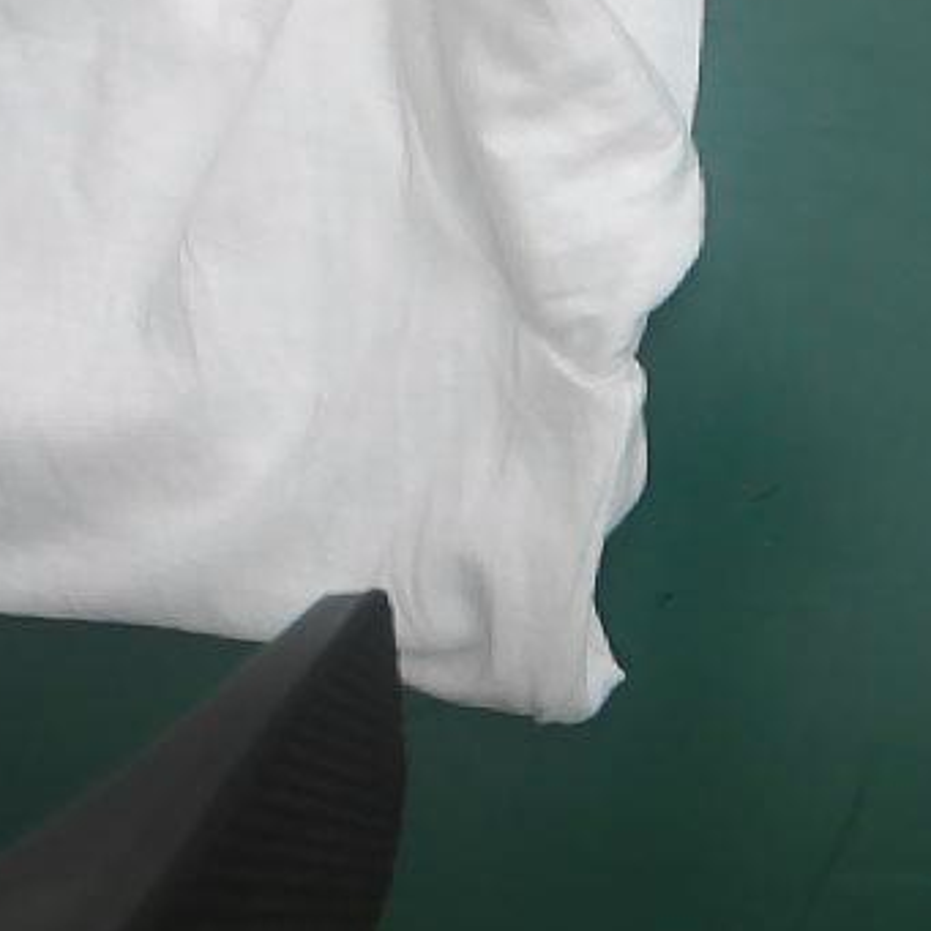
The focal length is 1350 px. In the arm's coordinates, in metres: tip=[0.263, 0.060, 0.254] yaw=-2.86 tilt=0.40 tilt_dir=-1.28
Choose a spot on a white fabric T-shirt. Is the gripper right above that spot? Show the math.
White fabric T-shirt: pixel (238, 80)
Spot straight below the gripper: (658, 506)
Error right in the image ≈ -0.093 m
Error up in the image ≈ 0.090 m
Image right, in the arm's axes = (cos(yaw), sin(yaw)) = (cos(-2.86), sin(-2.86)) = (-0.961, -0.278)
Image up, in the arm's axes = (-sin(yaw), cos(yaw)) = (0.278, -0.961)
Move = error right × image right + error up × image up = -0.093 × (-0.961, -0.278) + 0.090 × (0.278, -0.961) = (0.114, -0.061) m
Goal = tip + move = (0.263, 0.060) + (0.114, -0.061) = (0.377, -0.001) m
Length of the move = √(0.114² + (-0.061)²) = 0.129 m
Lined up (within 0.02 m)? 0.129 ≥ 0.02, so no
